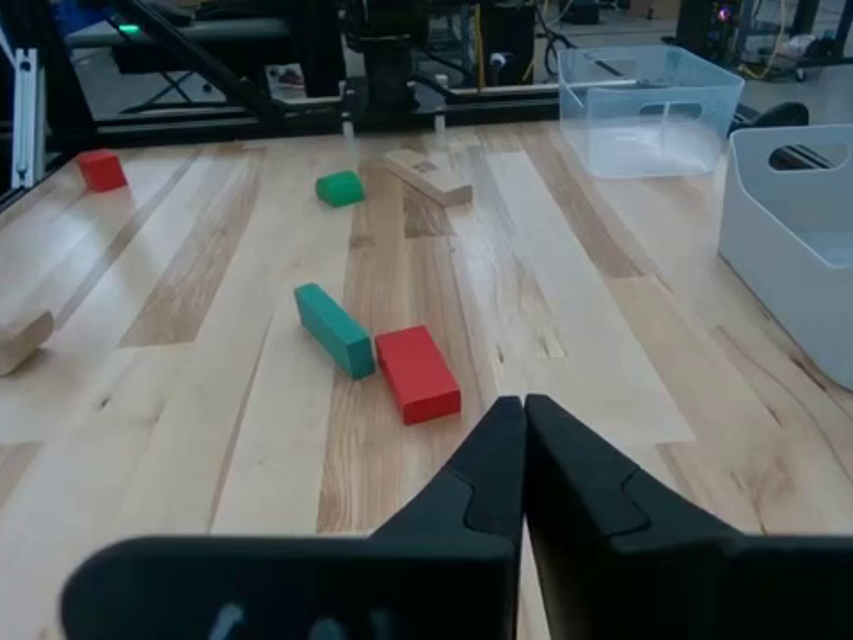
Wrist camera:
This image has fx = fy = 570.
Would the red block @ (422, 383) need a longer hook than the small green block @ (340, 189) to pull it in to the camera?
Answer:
no
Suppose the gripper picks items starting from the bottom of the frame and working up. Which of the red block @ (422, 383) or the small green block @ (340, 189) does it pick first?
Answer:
the red block
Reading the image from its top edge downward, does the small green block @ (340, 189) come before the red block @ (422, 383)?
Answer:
yes
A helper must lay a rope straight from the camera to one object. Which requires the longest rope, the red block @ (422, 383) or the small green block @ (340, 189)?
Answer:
the small green block
